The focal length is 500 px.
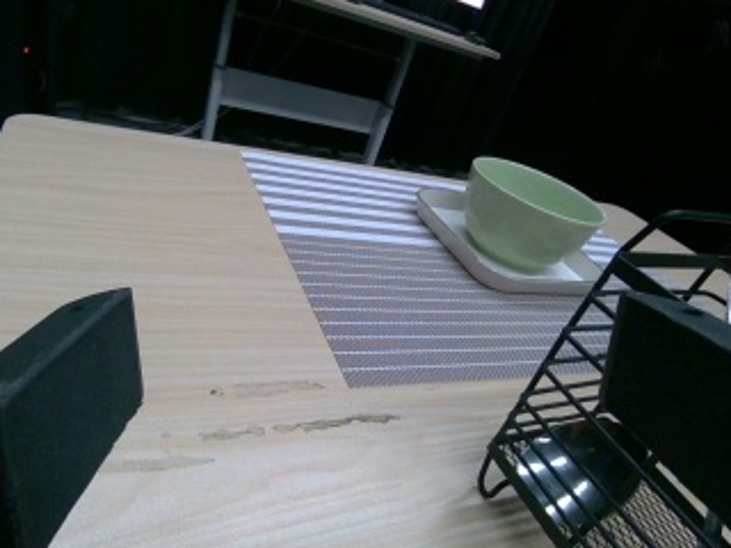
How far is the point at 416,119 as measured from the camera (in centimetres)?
224.8

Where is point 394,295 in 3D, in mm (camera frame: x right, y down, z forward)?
(19, 15, 349)

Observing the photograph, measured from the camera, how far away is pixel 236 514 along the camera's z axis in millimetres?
184

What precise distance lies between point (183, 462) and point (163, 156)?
300 millimetres

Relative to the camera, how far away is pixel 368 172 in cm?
54.2

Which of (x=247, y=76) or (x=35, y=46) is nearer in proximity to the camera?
(x=35, y=46)

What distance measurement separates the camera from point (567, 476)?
0.653 feet

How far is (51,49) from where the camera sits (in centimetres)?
125.7

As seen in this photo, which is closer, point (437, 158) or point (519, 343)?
point (519, 343)

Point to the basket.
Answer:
(556,405)

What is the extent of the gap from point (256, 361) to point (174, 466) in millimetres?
72

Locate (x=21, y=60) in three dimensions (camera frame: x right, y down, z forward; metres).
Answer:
(-0.868, -0.541, 1.180)

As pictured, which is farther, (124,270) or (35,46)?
(35,46)

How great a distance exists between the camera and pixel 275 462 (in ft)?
0.68

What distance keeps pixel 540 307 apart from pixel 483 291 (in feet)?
0.16

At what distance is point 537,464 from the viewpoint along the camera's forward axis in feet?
0.67

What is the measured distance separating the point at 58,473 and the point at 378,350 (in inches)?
9.36

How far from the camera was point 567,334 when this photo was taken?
0.628 feet
